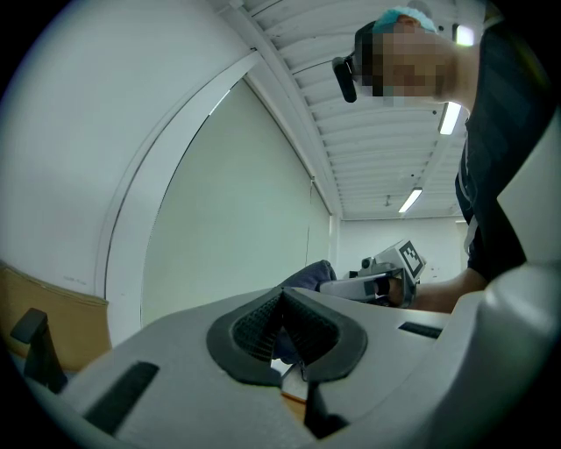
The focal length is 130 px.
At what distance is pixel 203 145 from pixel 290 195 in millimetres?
1047

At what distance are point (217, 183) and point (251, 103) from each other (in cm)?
87.9

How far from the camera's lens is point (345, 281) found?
0.158 meters

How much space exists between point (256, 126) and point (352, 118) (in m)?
1.310

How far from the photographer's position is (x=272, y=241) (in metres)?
1.138

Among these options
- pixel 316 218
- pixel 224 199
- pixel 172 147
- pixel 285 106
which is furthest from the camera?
pixel 316 218

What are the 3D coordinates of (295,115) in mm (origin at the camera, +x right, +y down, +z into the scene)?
(194, -1231, 1275)

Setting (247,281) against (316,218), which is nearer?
(247,281)

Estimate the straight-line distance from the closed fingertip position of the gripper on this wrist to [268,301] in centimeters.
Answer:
2.8

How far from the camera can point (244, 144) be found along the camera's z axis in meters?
0.885

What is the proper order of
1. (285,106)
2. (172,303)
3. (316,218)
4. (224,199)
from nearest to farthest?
(172,303), (224,199), (285,106), (316,218)

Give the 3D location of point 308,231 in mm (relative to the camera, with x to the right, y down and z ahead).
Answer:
(436, 145, 1951)

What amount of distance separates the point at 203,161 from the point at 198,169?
0.198 feet

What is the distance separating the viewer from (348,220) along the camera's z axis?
3.986 metres

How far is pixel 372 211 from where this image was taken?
11.621ft

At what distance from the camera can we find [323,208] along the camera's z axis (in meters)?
2.909

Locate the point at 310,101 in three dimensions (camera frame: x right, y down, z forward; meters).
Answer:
(0.385, -1.470, 1.253)

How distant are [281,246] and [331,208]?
2.689 metres

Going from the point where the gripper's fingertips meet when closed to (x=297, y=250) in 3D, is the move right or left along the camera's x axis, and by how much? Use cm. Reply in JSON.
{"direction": "right", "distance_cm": 21.9}

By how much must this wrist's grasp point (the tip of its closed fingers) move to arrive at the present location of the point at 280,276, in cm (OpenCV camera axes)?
(0.2, 46.7, 110.1)

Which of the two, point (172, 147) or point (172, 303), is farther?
point (172, 303)

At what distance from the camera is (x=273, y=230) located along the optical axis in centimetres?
116.1

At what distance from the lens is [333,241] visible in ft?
11.232

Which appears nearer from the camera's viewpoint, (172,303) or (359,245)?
(172,303)

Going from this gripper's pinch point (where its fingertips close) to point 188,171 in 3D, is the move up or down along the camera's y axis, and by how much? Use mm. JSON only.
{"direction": "up", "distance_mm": 304}

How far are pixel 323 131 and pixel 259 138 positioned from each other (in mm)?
1170

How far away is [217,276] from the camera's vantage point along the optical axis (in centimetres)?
66.7
